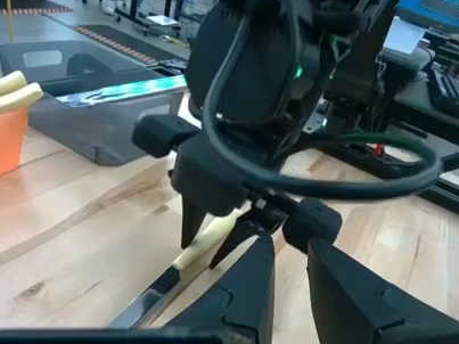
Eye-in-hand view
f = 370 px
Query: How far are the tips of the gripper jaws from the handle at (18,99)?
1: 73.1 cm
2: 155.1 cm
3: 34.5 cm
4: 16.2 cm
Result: 3: 34.5 cm
